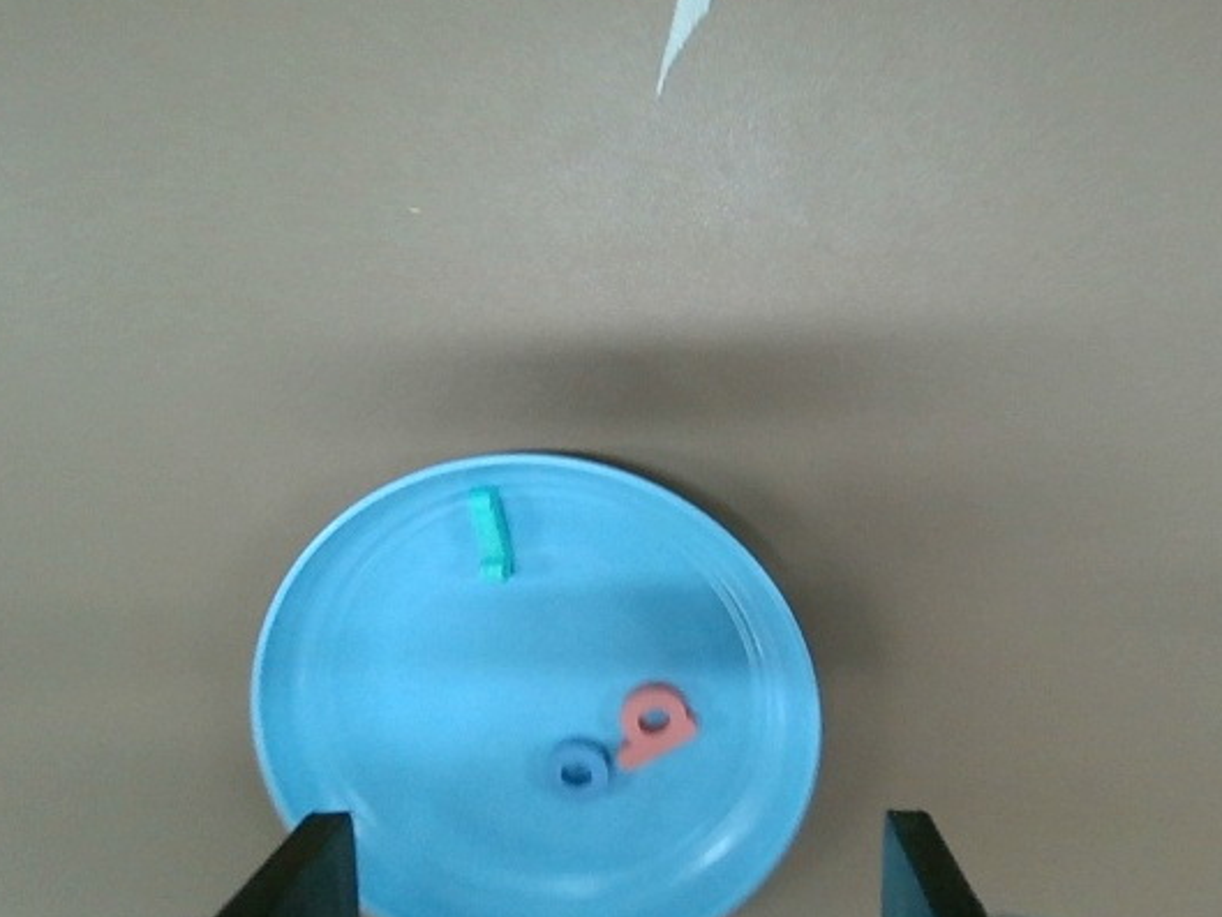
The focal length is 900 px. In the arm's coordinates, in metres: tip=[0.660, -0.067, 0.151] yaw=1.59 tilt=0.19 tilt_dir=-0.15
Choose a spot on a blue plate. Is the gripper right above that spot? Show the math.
Blue plate: pixel (396, 691)
Spot straight below the gripper: (663, 554)
Offset right in the picture ≈ -0.100 m
Offset up in the picture ≈ -0.054 m
Picture right, in the arm's axes = (cos(yaw), sin(yaw)) = (cos(1.59), sin(1.59)) = (-0.019, 1.000)
Picture up, in the arm's axes = (-sin(yaw), cos(yaw)) = (-1.000, -0.019)
Move = offset right × picture right + offset up × picture up = -0.100 × (-0.019, 1.000) + (-0.054) × (-1.000, -0.019) = (0.056, -0.099) m
Goal = tip + move = (0.660, -0.067) + (0.056, -0.099) = (0.716, -0.166) m
Distance to move = √(0.056² + (-0.099)²) = 0.114 m
Lined up (within 0.02 m)? 0.114 ≥ 0.02, so no
